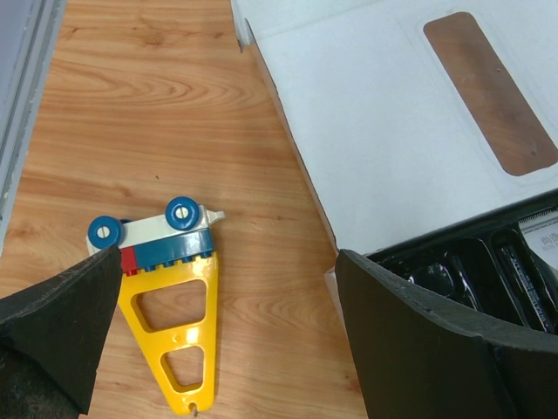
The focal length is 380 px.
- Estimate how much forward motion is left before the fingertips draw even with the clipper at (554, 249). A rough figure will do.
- around 8 centimeters
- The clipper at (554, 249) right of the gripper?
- yes
